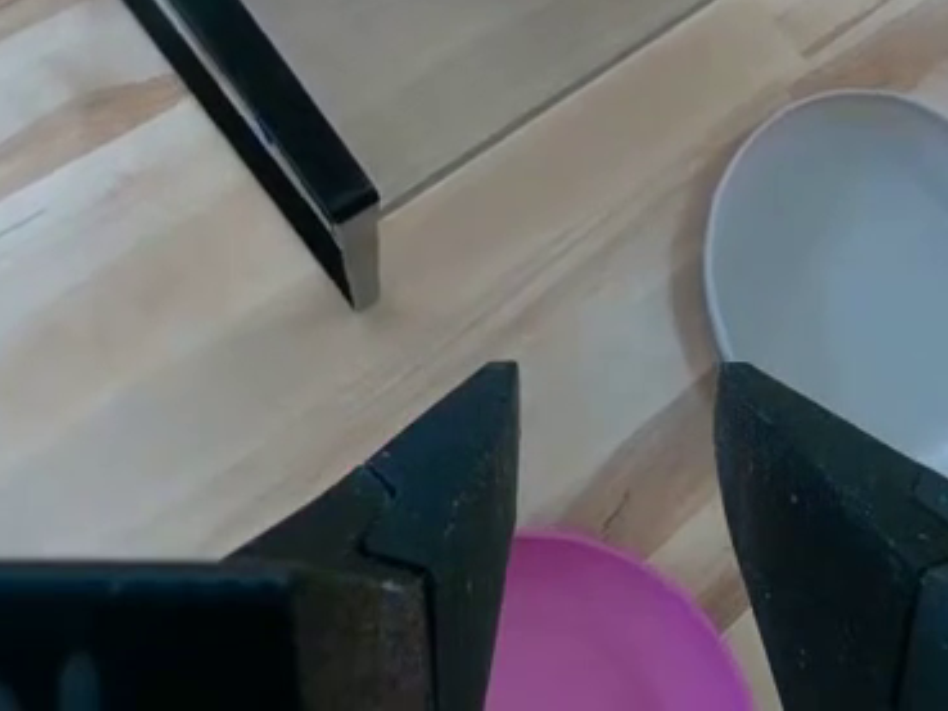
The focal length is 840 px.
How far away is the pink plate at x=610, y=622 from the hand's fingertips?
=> 9.9 inches.
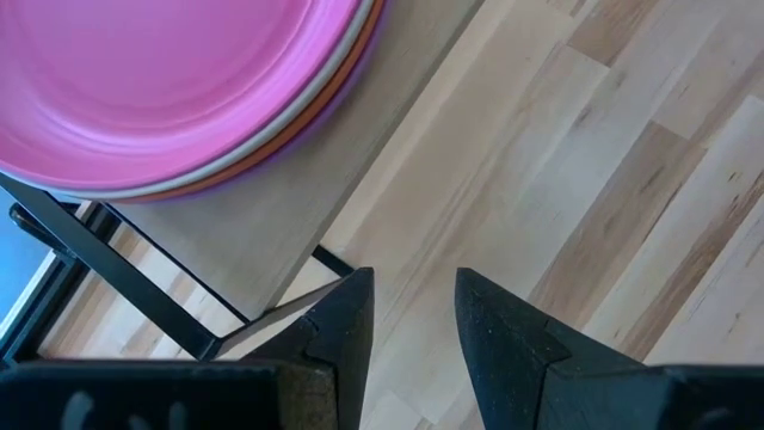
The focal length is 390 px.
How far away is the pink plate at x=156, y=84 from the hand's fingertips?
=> 4.9 inches.
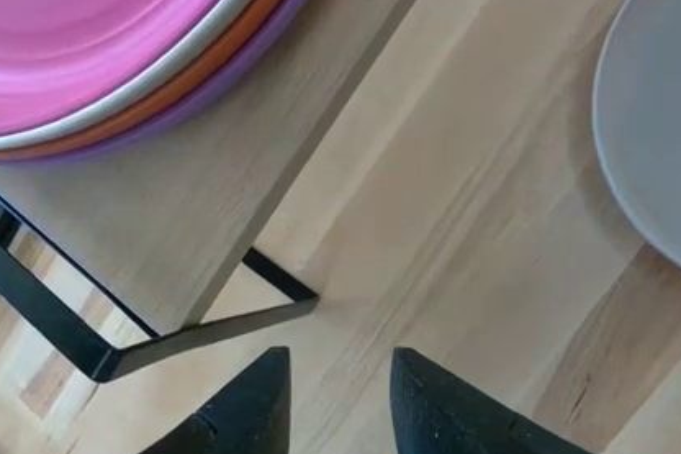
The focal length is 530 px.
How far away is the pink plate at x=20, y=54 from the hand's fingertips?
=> 4.7 inches.
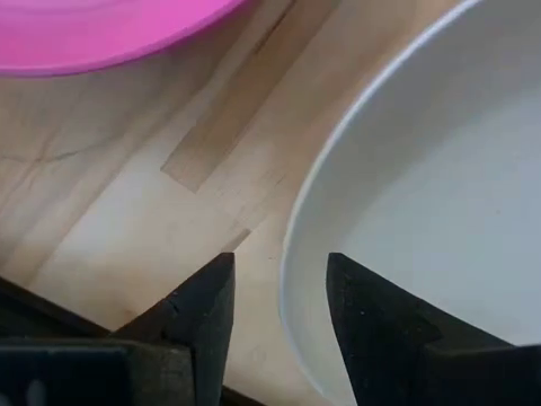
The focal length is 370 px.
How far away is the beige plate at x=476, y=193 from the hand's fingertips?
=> 3.5 inches.
